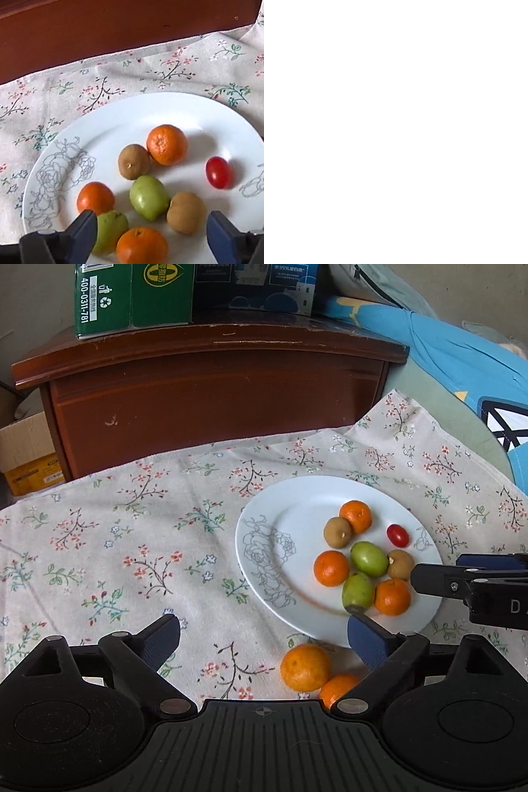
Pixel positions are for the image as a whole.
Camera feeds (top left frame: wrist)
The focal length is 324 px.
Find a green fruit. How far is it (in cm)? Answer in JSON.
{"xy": [111, 232], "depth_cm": 21.2}
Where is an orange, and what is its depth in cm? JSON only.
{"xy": [141, 248], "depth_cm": 19.6}
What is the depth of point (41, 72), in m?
0.403
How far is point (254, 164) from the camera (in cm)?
24.5
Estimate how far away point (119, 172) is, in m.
0.263
